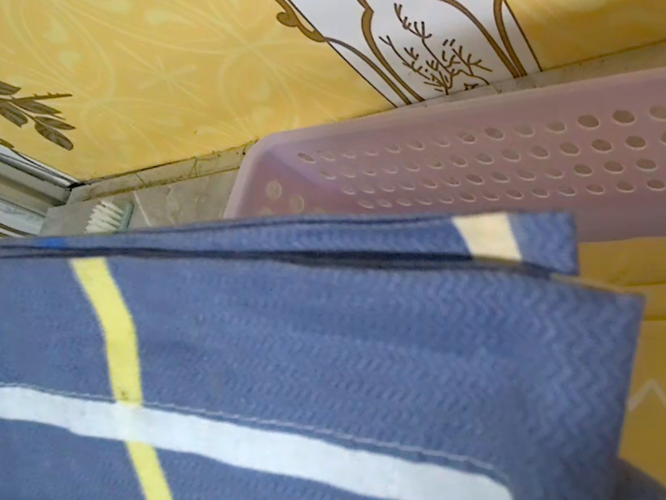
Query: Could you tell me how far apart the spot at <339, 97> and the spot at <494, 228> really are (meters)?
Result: around 0.38 meters
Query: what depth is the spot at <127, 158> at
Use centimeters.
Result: around 64 centimeters
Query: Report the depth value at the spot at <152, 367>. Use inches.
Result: around 5 inches
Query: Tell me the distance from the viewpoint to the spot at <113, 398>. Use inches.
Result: around 6 inches
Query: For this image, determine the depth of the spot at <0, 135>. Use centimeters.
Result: around 67 centimeters
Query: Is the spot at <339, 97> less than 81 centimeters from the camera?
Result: yes
